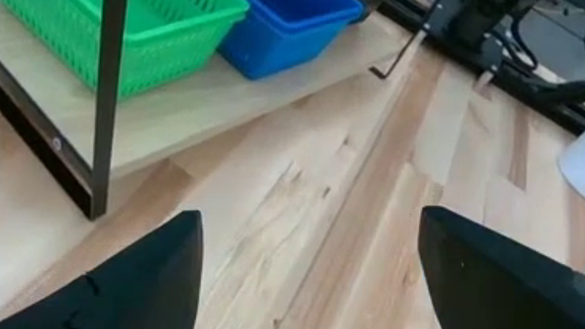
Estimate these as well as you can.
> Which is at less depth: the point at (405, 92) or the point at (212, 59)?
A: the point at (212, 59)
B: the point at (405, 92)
A
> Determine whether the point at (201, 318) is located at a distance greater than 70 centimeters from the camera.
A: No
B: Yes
A
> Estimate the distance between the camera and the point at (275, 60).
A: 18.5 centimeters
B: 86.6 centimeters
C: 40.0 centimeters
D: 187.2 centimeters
C
